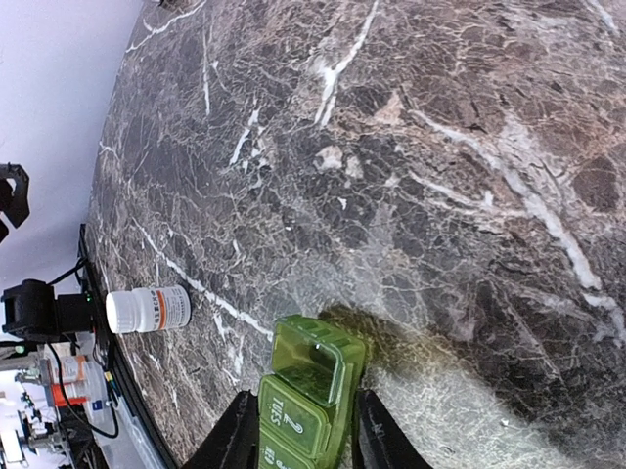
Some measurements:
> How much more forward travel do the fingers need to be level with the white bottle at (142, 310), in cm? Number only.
10.4
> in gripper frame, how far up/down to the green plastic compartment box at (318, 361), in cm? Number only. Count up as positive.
-2.2
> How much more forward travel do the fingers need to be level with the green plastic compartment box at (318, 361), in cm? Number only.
4.0
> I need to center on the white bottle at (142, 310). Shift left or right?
left
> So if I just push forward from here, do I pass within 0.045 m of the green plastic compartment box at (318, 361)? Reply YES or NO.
YES.
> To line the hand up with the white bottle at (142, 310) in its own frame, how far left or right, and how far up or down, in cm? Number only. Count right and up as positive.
(-11.2, -5.0)
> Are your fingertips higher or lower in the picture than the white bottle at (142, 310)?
Lower.
